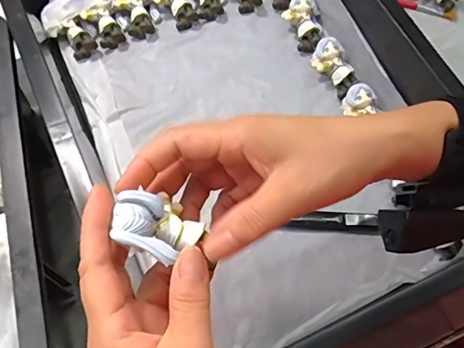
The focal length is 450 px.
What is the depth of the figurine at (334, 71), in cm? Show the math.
Opposite edges: (319, 40), (354, 83)
Actual span ≈ 5.7 cm
Apparent span = √((354 - 319)² + (83 - 40)²) = 55 px
Distance from the camera = focal length · actual span / apparent span = 450 · 5.7 / 55 = 46.6 cm
